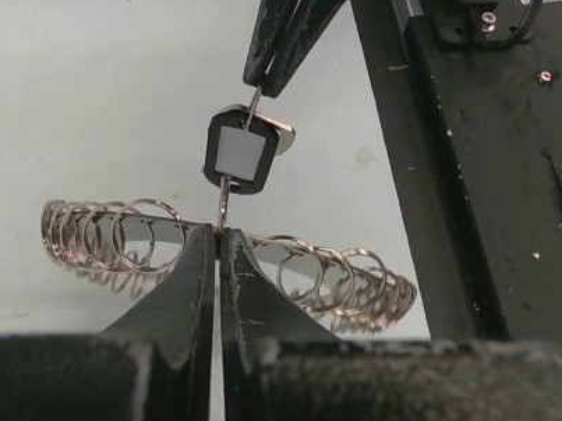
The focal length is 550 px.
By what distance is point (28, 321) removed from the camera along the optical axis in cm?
28.5

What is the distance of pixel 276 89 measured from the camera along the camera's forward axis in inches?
5.75

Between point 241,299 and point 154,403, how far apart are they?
5.7 centimetres

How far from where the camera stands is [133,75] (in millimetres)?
353

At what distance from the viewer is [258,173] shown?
16.0cm

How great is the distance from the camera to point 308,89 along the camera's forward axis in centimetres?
36.5

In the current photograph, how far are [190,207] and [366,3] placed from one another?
221 mm

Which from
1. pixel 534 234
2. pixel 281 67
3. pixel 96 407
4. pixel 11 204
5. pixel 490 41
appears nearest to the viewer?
pixel 96 407

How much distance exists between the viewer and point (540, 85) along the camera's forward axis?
0.38 meters

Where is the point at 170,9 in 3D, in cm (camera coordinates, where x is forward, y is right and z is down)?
(37.9, -7.9, -14.6)

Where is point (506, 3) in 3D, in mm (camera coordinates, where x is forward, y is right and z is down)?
(401, 162, -150)

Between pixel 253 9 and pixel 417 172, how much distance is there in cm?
16.4

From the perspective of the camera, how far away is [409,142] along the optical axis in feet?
1.22

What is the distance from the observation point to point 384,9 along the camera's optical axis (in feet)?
1.38

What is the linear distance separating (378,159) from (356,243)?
0.194ft

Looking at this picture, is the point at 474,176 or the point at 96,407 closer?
the point at 96,407

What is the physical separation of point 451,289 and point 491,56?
0.17m

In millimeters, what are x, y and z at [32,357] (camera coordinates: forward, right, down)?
(33, -16, 9)

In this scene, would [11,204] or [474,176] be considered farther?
[474,176]

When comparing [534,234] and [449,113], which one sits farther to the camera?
[449,113]

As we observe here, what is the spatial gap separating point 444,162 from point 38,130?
26.1 centimetres

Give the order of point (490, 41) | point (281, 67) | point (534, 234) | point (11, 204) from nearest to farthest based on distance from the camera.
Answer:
point (281, 67), point (11, 204), point (534, 234), point (490, 41)

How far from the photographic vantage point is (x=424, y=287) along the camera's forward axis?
12.83 inches
